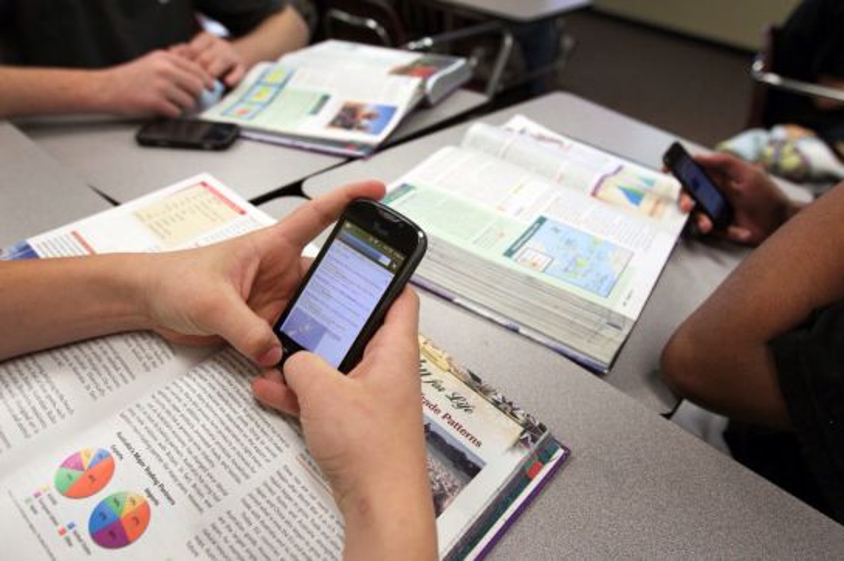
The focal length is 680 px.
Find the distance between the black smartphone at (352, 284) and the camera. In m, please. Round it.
~0.42 m.
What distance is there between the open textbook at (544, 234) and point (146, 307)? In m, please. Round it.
~0.30 m.
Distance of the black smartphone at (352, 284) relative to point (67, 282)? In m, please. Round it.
~0.18 m.
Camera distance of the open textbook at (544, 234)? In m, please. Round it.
~0.55 m.
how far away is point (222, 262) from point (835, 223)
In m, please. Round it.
~0.39 m.
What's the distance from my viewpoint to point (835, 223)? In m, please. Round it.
~0.44 m.
